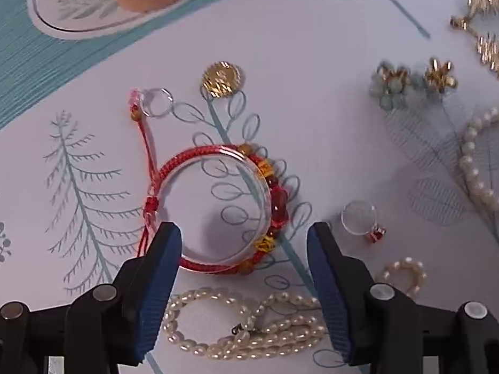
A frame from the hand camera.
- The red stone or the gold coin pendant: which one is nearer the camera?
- The red stone is closer to the camera.
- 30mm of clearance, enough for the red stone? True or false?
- true
